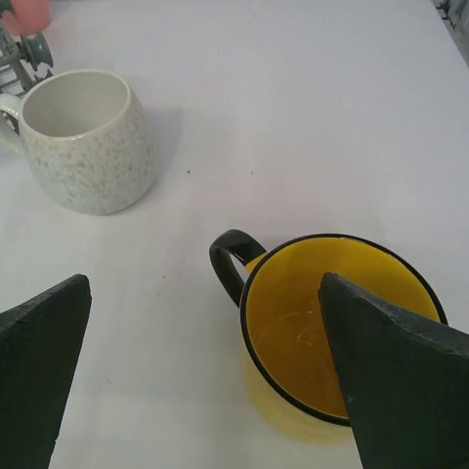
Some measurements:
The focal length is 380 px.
From the gripper's fingertips, which is farther away: the handle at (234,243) or the speckled white mug at (84,142)?
The speckled white mug.

which direction does the tan mug at (290,376) need to be dragged to reach the speckled white mug at (84,142), right or left?
Left.

To get the tan mug at (290,376) onto the handle, is the required image direction down or up?
Up.

